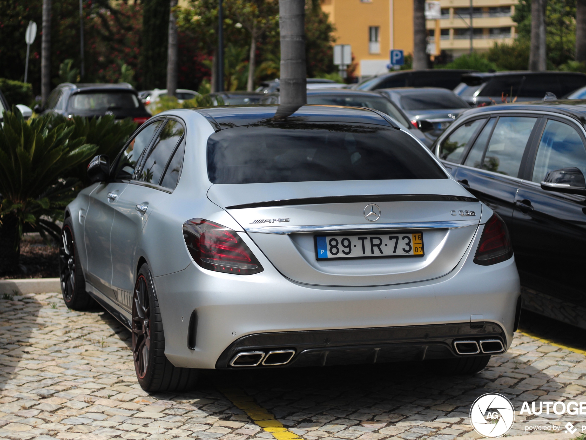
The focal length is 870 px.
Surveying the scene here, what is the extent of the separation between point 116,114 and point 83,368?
14.1 m

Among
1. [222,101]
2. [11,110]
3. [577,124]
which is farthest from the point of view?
[222,101]

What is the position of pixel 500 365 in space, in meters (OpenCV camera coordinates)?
(1.34, 0.94, 5.62)

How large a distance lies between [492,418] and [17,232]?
532cm

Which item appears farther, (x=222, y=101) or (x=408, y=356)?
(x=222, y=101)

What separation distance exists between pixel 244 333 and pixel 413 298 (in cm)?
85

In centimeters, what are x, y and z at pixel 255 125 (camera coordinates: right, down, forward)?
(-22, -56, 513)

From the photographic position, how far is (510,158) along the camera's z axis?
22.2 feet

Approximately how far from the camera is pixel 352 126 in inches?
206

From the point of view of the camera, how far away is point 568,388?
5078 mm

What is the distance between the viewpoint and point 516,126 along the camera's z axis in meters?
6.85

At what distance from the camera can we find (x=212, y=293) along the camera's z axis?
13.7ft

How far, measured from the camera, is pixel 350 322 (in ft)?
13.8

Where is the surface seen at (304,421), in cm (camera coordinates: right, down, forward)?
(6, 105, 455)

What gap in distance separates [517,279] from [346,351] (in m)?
1.00

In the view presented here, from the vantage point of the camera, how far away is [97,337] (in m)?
6.42

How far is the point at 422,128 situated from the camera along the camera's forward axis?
14.1 m

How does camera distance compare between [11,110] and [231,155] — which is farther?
[11,110]

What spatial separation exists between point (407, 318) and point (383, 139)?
4.26 ft

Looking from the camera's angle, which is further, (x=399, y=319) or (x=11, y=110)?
(x=11, y=110)

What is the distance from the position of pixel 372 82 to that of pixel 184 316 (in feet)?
66.5

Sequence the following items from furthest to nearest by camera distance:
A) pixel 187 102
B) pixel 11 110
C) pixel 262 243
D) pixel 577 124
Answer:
pixel 187 102 > pixel 11 110 > pixel 577 124 > pixel 262 243

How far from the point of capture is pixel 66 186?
869 cm
